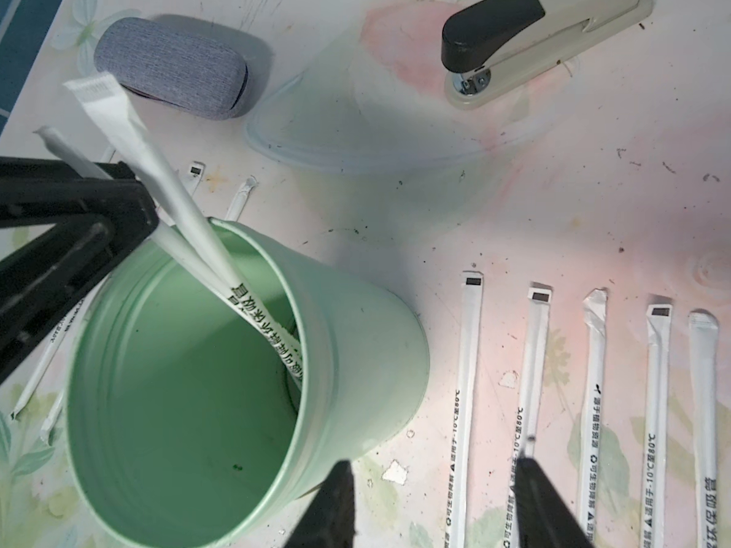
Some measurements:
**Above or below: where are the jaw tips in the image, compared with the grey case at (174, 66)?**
The jaw tips appear below the grey case at (174, 66) in the image.

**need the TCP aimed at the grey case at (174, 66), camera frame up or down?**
I'd say up.

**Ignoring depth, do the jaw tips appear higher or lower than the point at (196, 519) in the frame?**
In the frame, the jaw tips appear higher than the point at (196, 519).

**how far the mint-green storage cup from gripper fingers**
The fingertips are 0.152m from the mint-green storage cup.

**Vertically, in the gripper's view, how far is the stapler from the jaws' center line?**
You need 0.081m up.

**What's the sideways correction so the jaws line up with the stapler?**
Approximately 0.061m right.

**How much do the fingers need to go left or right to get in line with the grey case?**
Looks like 0.215m left.

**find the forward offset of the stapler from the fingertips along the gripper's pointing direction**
0.234m from the fingertips.

